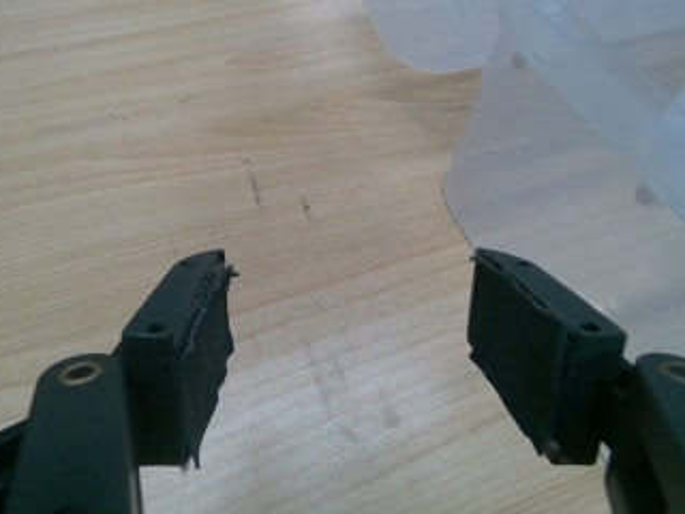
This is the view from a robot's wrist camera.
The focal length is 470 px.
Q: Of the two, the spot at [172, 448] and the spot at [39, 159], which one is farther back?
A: the spot at [39, 159]
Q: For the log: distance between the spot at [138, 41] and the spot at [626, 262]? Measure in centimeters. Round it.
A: ~28cm
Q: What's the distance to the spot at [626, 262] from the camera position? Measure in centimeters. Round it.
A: ~15cm
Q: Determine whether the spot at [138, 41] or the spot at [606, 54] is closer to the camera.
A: the spot at [606, 54]
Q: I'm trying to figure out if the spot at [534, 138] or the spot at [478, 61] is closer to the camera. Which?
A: the spot at [534, 138]
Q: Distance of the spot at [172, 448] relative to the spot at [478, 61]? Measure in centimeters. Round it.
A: ~28cm
